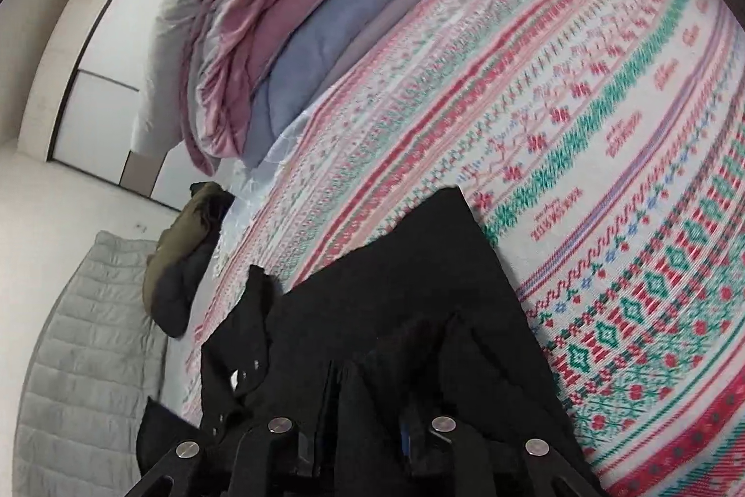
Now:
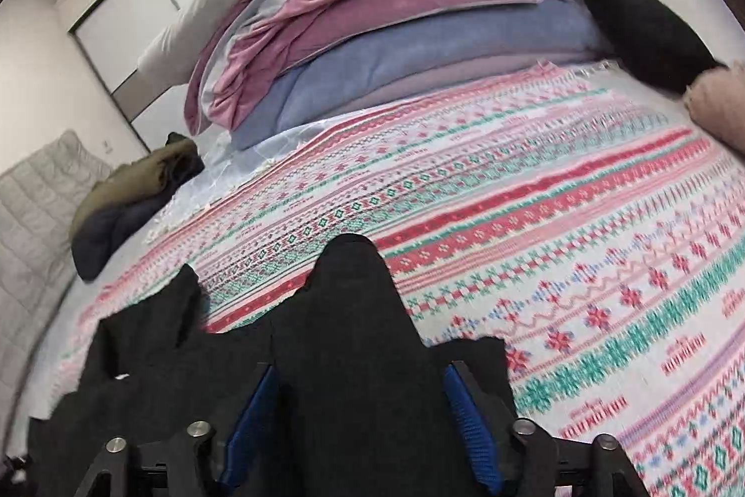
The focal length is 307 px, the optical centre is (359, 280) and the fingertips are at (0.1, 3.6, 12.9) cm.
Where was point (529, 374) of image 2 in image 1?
[495, 204]
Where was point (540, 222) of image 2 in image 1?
[477, 99]
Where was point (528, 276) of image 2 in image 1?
[478, 141]
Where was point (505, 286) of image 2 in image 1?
[464, 157]
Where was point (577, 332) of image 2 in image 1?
[524, 160]
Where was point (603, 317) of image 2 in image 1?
[540, 140]
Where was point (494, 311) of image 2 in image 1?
[461, 177]
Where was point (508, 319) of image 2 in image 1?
[471, 177]
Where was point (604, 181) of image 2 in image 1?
[519, 41]
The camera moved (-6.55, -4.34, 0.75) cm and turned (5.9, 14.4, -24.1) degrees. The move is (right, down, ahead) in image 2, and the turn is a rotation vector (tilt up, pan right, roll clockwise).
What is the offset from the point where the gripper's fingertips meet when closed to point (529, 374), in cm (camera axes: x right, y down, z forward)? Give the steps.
In image 1: (495, 204)
Lens distortion: too large to triangulate
Depth ~ 14.1 cm
Right of the camera ~ 9.1 cm
Down from the camera ~ 5.0 cm
From the fingertips = (right, down, depth) - fingertips = (9.1, 5.0, 14.1) - (0.1, 3.6, 12.9) = (9.0, 1.4, 1.2) cm
Would the fingertips close on that exact spot? no
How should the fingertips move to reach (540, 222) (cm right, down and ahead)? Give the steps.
In image 1: (477, 99)
Lens distortion: noticeable, but triangulation still works here
Without the rotation = (477, 99) rotated by (-5.9, -14.4, 24.1) degrees = (442, 191)
Parallax in x = 442 - 540 = -98 px
Pixels from centre = 442 - 359 = 83 px
Depth = (focal length * move right - pixels from centre * move ahead) / parallax = (307 * (-6.55) - 83 * 0.75) / (-98) = (-2010.85 - 62.25) / (-98) = -2073.1 / (-98) = 21.2 cm
Right of the camera ~ 14.5 cm
Down from the camera ~ -4.6 cm
From the fingertips = (right, down, depth) - fingertips = (14.5, -4.6, 21.2) - (0.1, 3.6, 12.9) = (14.4, -8.2, 8.3) cm
Would the fingertips close on that exact spot? no
